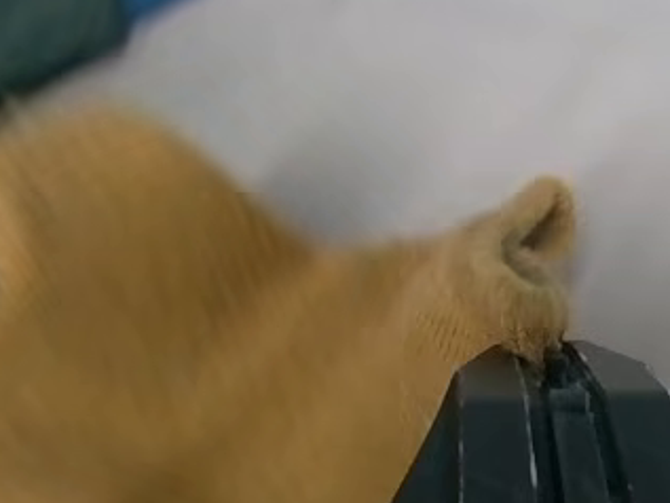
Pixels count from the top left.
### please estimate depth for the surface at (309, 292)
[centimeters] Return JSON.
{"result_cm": 14.9}

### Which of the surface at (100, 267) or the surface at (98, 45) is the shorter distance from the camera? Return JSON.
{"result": "surface at (100, 267)"}

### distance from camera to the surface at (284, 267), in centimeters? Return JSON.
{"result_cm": 15.2}

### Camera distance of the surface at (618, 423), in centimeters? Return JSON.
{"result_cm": 6.7}

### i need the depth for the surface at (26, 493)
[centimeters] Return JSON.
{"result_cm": 13.4}

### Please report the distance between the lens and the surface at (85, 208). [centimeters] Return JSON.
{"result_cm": 14.1}

